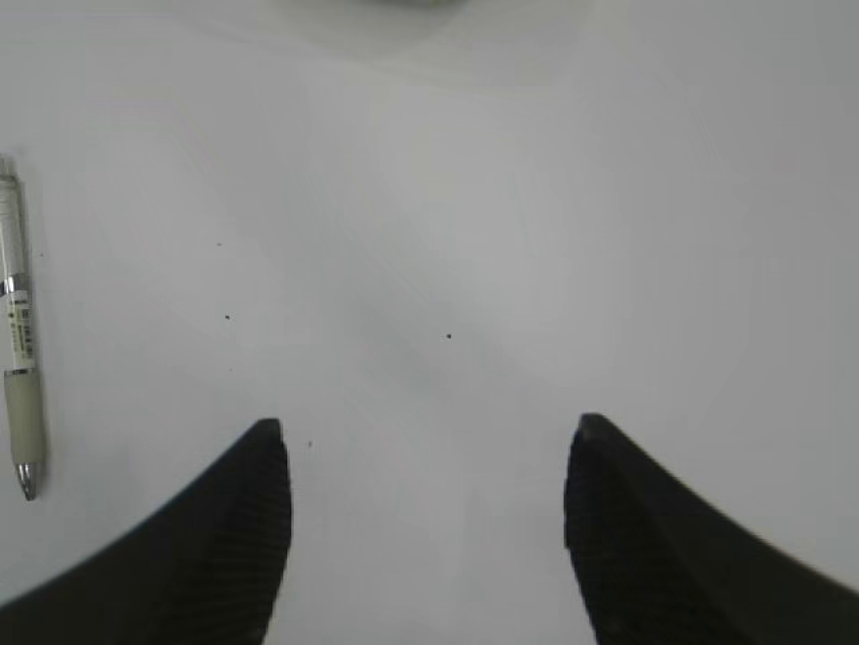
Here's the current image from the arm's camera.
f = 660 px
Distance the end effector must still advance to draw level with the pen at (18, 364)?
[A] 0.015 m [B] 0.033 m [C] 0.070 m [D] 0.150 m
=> D
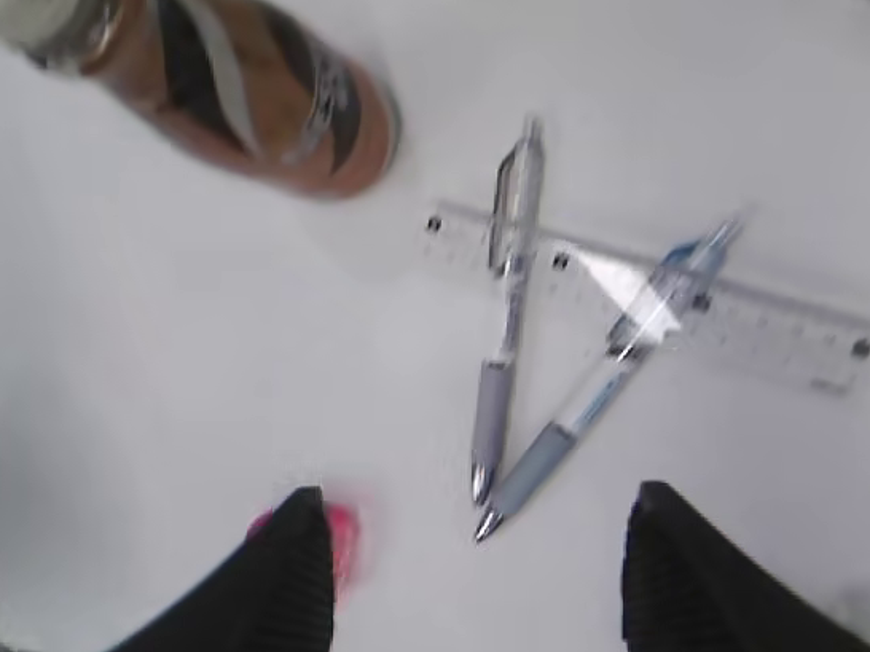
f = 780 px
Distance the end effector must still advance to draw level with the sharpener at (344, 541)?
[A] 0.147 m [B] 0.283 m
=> A
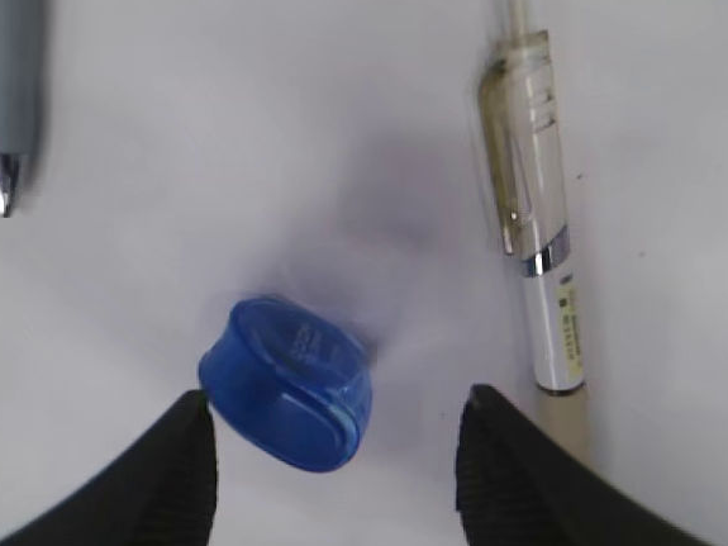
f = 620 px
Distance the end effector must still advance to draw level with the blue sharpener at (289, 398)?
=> 0.007 m
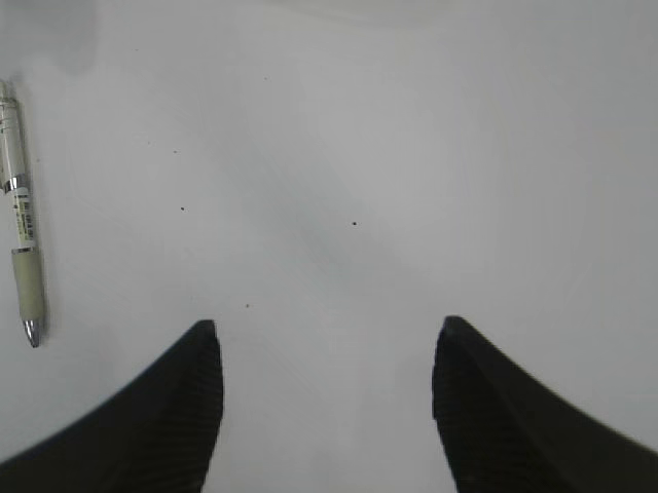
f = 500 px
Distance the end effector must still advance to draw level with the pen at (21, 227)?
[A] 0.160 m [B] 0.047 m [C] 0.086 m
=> A
